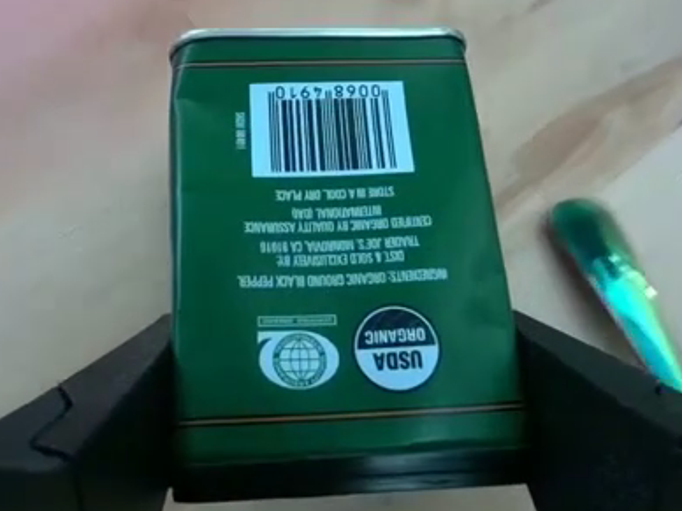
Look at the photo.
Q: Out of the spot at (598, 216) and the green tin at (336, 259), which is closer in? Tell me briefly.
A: The green tin at (336, 259) is closest.
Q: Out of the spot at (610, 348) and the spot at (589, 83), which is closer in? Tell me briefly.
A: The spot at (610, 348) is closest.
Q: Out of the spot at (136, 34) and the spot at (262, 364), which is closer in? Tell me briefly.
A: The spot at (262, 364) is closest.
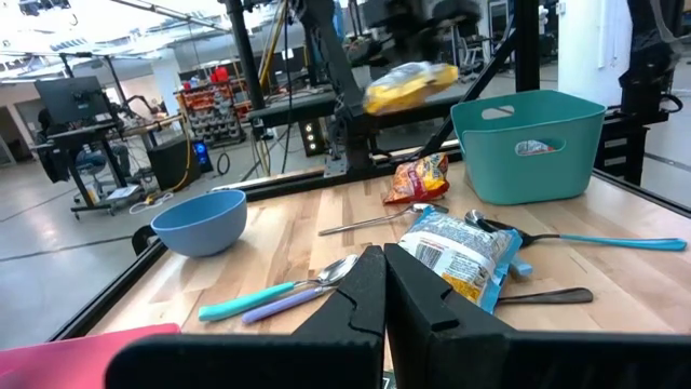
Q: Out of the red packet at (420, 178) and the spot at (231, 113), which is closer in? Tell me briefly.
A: The red packet at (420, 178) is closest.
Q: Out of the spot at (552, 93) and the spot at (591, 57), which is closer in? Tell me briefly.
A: The spot at (552, 93) is closest.
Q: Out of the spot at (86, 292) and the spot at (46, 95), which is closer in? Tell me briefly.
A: The spot at (86, 292) is closest.
